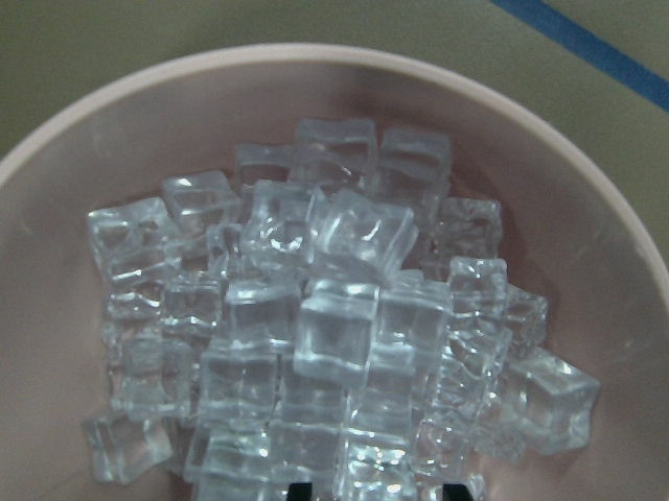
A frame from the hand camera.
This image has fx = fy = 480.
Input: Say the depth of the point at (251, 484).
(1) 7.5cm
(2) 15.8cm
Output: 2
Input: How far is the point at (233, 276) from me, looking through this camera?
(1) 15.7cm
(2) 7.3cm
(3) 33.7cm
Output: 1
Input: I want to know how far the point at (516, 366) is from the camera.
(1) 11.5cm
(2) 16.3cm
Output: 2
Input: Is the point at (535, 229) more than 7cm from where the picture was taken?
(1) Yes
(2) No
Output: 1
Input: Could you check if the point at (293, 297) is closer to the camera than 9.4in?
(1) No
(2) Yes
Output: 2
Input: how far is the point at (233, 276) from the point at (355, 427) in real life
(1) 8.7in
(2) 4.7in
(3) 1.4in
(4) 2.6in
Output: 4
